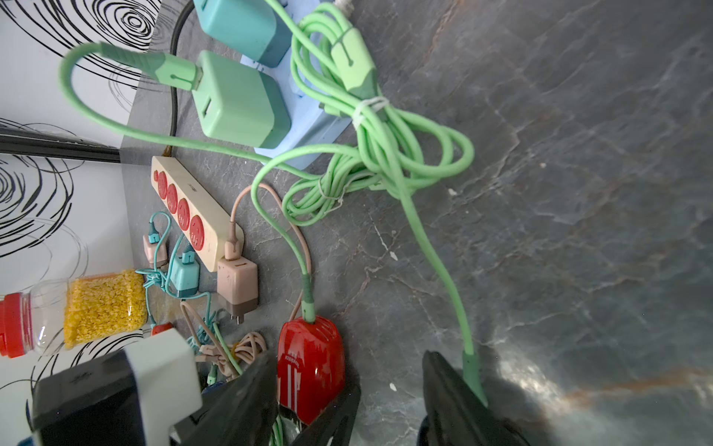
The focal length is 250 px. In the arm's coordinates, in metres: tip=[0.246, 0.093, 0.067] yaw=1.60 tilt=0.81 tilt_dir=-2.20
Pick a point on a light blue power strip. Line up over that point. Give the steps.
Light blue power strip: pixel (318, 127)
Spot straight below the gripper: (419, 316)
Error right in the picture ~ -0.055 m
Error up in the picture ~ 0.106 m
Picture right, in the arm's axes = (cos(yaw), sin(yaw)) = (cos(1.60), sin(1.60)) = (-0.029, 1.000)
Picture up, in the arm's axes = (-sin(yaw), cos(yaw)) = (-1.000, -0.029)
Move = error right * picture right + error up * picture up = -0.055 * (-0.029, 1.000) + 0.106 * (-1.000, -0.029) = (-0.104, -0.058) m
Target = tip + move = (0.246, 0.093) + (-0.104, -0.058) = (0.142, 0.035) m
Distance to move = sqrt((-0.104)**2 + (-0.058)**2) = 0.119 m
Lined up already (within 0.02 m)? 0.119 >= 0.02, so no
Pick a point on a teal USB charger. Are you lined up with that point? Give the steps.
Teal USB charger: pixel (243, 23)
Spot straight below the gripper: (419, 316)
Error right in the picture ~ -0.072 m
Error up in the picture ~ 0.151 m
Picture right, in the arm's axes = (cos(yaw), sin(yaw)) = (cos(1.60), sin(1.60)) = (-0.029, 1.000)
Picture up, in the arm's axes = (-sin(yaw), cos(yaw)) = (-1.000, -0.029)
Move = error right * picture right + error up * picture up = -0.072 * (-0.029, 1.000) + 0.151 * (-1.000, -0.029) = (-0.149, -0.076) m
Target = tip + move = (0.246, 0.093) + (-0.149, -0.076) = (0.097, 0.017) m
Distance to move = sqrt((-0.149)**2 + (-0.076)**2) = 0.167 m
Lined up (within 0.02 m)? 0.167 >= 0.02, so no
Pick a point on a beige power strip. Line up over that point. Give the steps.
Beige power strip: pixel (201, 219)
Spot straight below the gripper: (419, 316)
Error right in the picture ~ -0.236 m
Error up in the picture ~ 0.052 m
Picture right, in the arm's axes = (cos(yaw), sin(yaw)) = (cos(1.60), sin(1.60)) = (-0.029, 1.000)
Picture up, in the arm's axes = (-sin(yaw), cos(yaw)) = (-1.000, -0.029)
Move = error right * picture right + error up * picture up = -0.236 * (-0.029, 1.000) + 0.052 * (-1.000, -0.029) = (-0.045, -0.238) m
Target = tip + move = (0.246, 0.093) + (-0.045, -0.238) = (0.201, -0.145) m
Distance to move = sqrt((-0.045)**2 + (-0.238)**2) = 0.242 m
Lined up already (within 0.02 m)? 0.242 >= 0.02, so no
